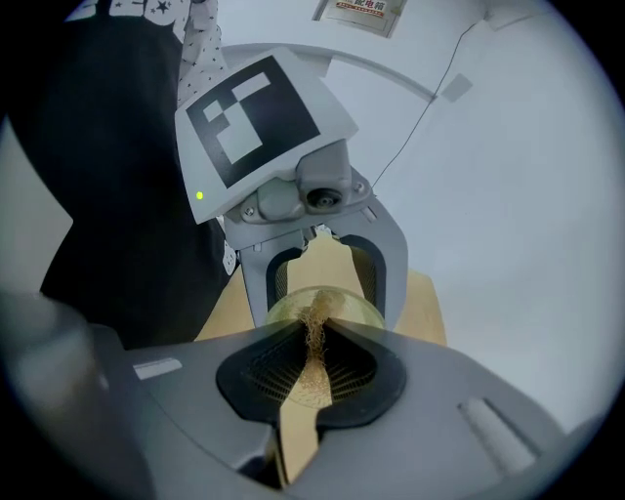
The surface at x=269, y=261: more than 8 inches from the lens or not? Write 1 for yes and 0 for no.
0
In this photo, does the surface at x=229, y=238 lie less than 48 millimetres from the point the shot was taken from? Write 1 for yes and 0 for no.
0
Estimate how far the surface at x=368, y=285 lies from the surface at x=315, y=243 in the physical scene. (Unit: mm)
301 millimetres
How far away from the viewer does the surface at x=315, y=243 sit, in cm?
41.5 centimetres
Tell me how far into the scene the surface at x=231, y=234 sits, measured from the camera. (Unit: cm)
11.1 centimetres
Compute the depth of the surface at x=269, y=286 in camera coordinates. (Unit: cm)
11.8 centimetres
